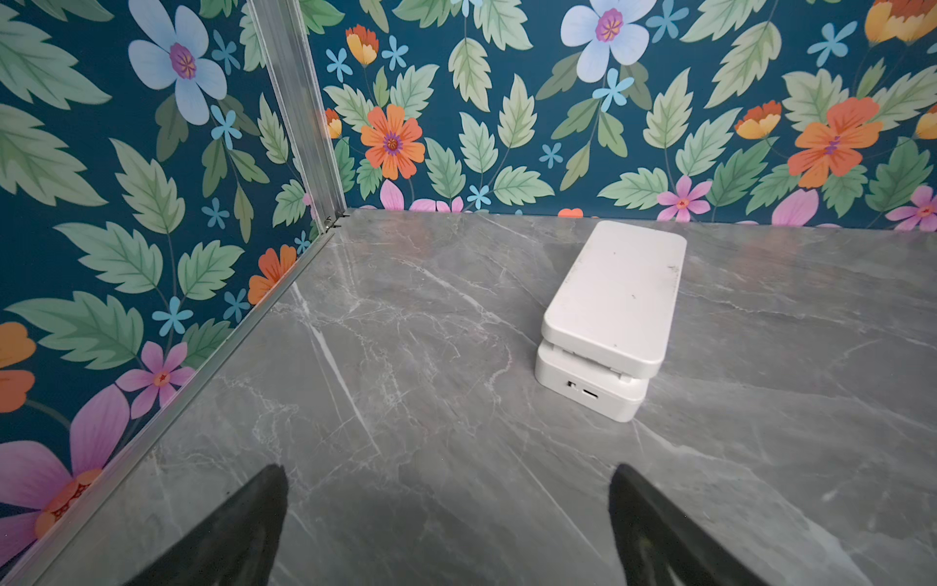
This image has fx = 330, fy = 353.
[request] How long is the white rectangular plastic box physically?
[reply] Approx. 14.3 cm.
